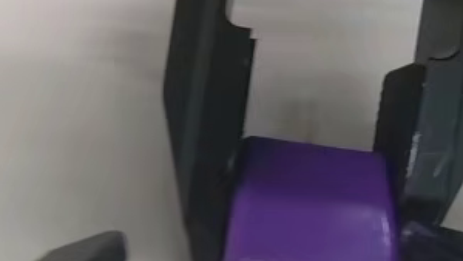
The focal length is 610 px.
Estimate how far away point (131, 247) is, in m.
0.133
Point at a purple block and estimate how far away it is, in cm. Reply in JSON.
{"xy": [310, 235], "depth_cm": 10.4}
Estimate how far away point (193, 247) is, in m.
0.113
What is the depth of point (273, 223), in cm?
10.5
